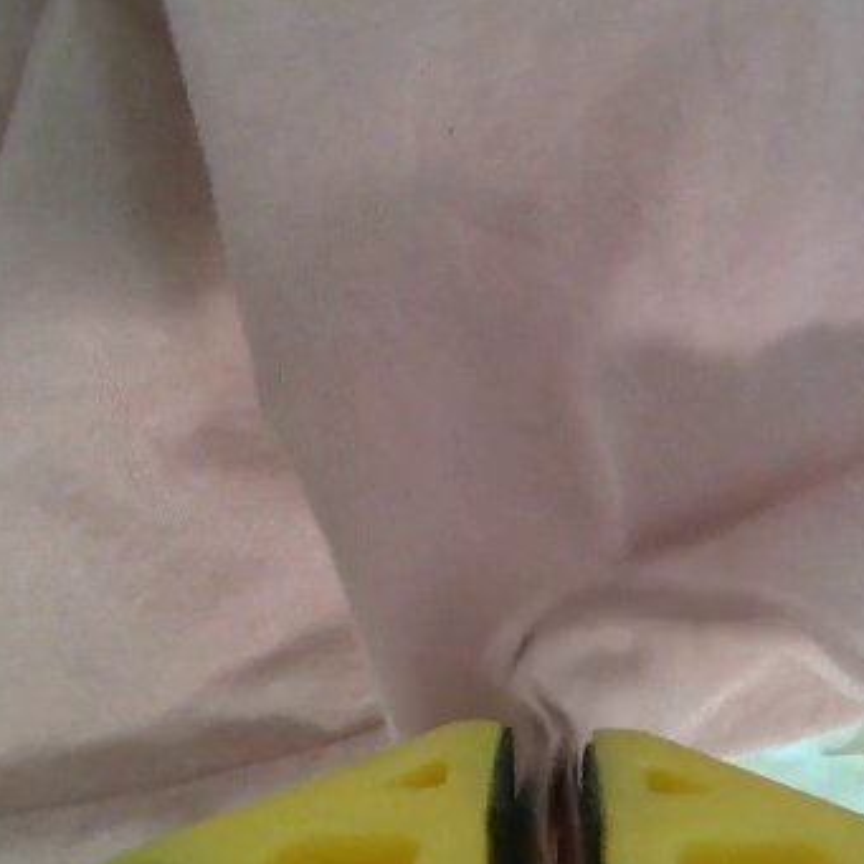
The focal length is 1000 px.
How far up or down in the gripper frame must the TCP shift to be aligned with the pink cloth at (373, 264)? up: 1.2 inches
How far does the pink cloth sit to either side of the jaws? left: 0.9 inches
Would a 1 inch advance of the TCP along its approach vector fall short of the pink cloth? Reply YES or NO. YES
